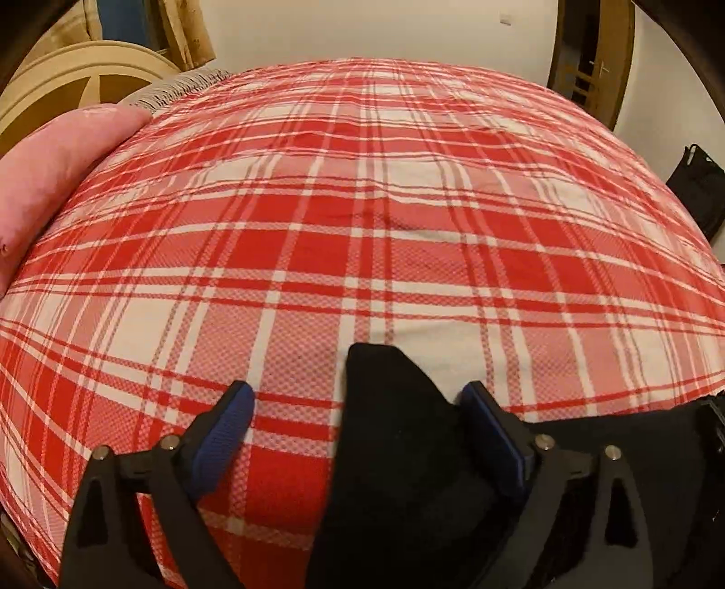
For point (x=512, y=374) and point (x=311, y=523), how much farther from the camera is the first? In m, please. 0.03
Depth check: is point (x=563, y=425) in front of point (x=187, y=317) from the camera's point of view? yep
How far is point (x=164, y=340) from where the picture was taken? In m, please. 0.12
